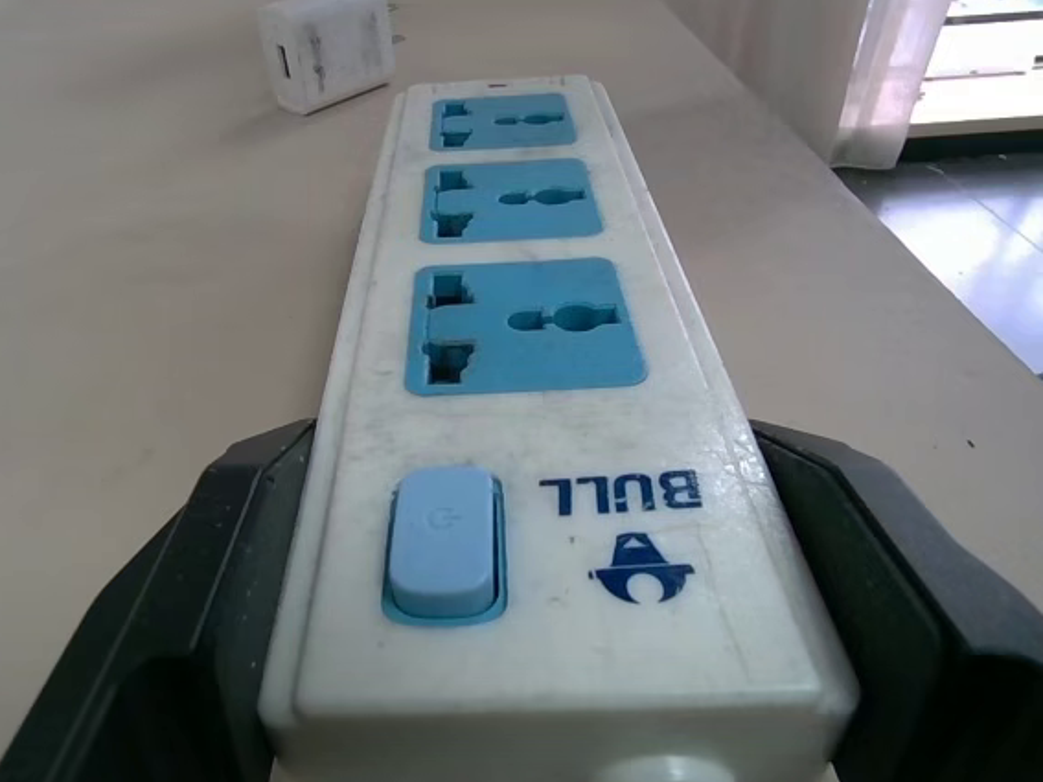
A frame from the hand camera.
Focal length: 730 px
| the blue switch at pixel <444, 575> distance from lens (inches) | 3 |
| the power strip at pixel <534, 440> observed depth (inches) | 3 |
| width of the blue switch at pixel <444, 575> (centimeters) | 1 |
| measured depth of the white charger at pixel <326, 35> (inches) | 9 |
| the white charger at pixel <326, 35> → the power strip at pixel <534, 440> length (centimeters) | 20 |
